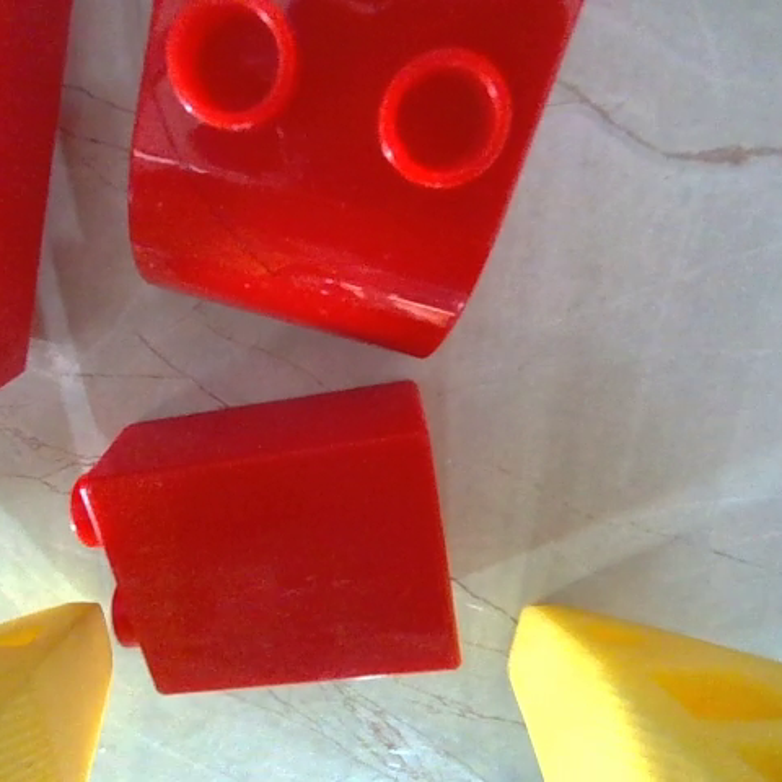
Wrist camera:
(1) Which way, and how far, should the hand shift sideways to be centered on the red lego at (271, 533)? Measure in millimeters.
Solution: left by 5mm
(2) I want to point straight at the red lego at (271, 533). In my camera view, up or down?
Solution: up
